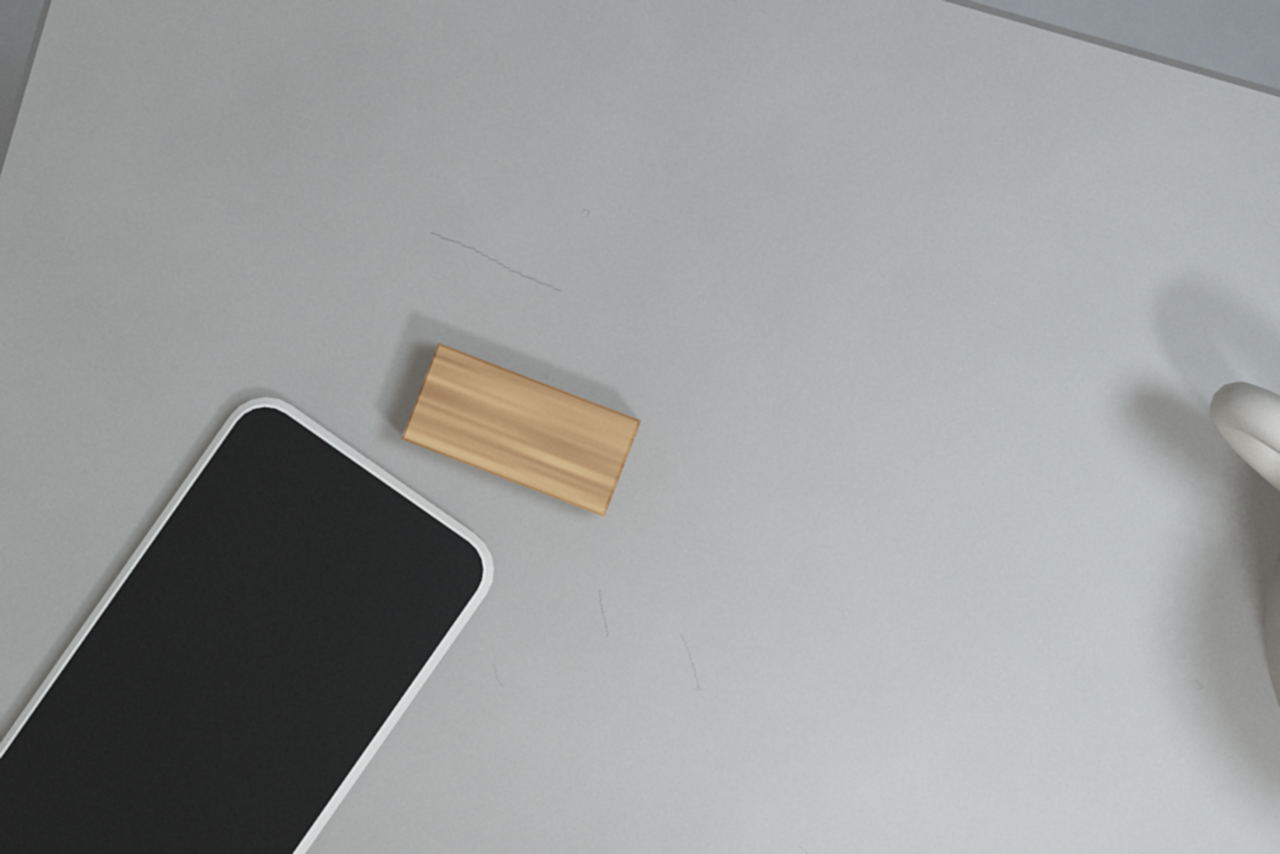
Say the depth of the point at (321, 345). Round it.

73 centimetres

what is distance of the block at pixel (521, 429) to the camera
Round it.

71 centimetres

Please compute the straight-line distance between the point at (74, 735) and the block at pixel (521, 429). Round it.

12 centimetres

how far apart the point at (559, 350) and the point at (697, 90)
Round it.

6 centimetres

